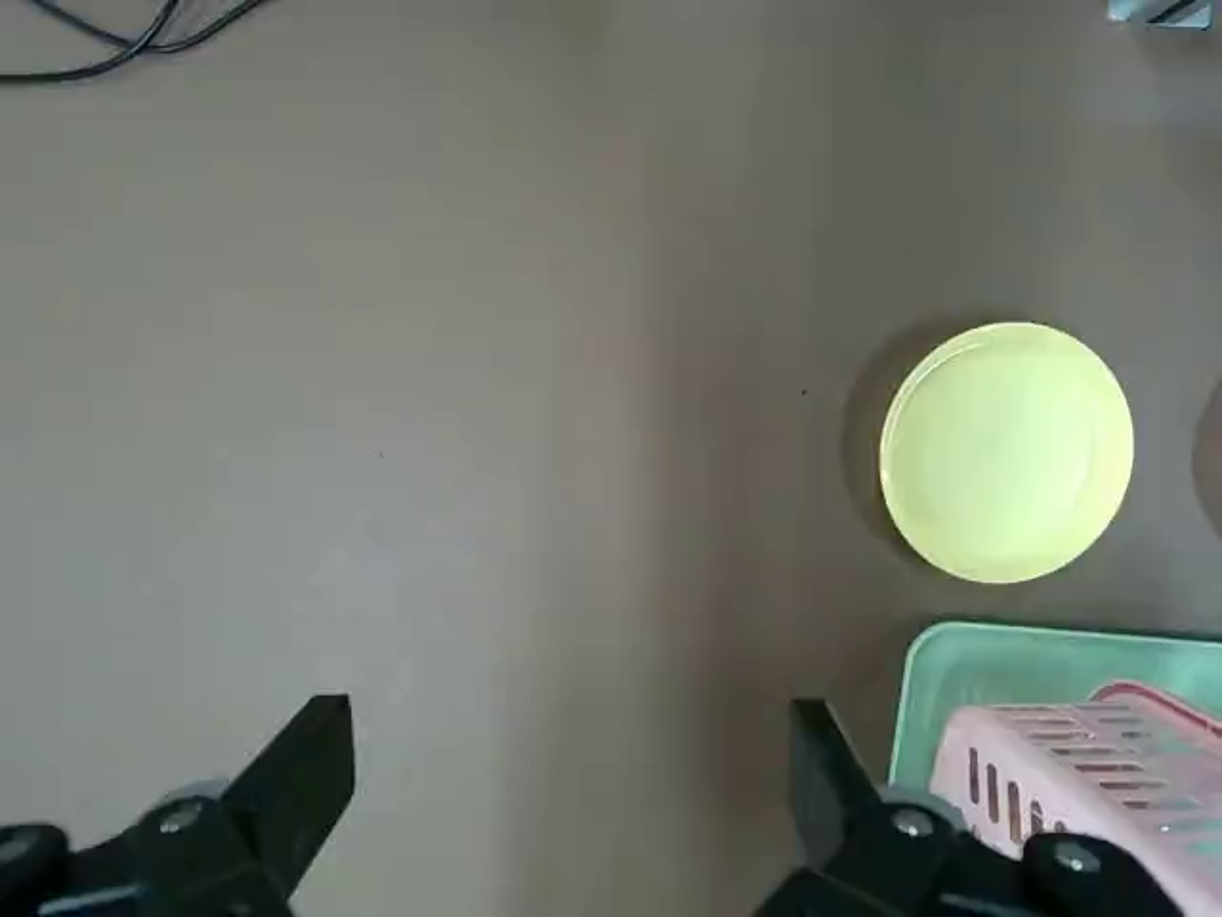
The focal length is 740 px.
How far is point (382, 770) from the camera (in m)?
0.54
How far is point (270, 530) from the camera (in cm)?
52.0
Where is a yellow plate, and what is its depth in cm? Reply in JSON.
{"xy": [1007, 430], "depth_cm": 53.2}
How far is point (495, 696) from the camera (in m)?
0.54
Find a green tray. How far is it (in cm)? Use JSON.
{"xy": [961, 663], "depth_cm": 54.9}
